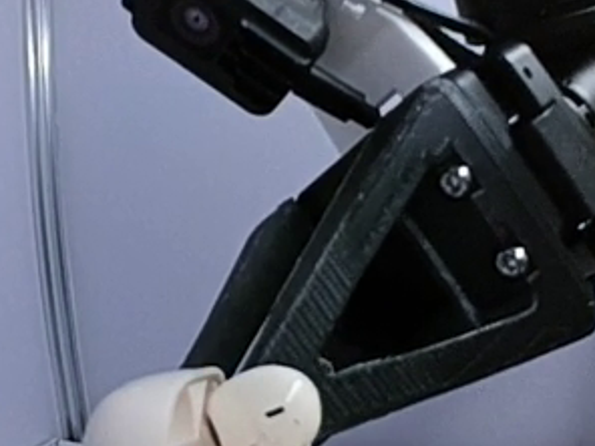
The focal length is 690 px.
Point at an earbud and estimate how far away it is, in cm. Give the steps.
Position in the image: (266, 410)
Edge pixels: (206, 415), (314, 438)
Apparent size = √((314 - 206)² + (438 - 415)²) = 110 px
True size ≈ 1.5 cm
Depth = focal length · true size / apparent size = 690 · 1.5 / 110 = 9.4 cm
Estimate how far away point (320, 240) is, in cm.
13.3
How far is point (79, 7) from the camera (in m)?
0.87
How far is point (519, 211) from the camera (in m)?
0.14
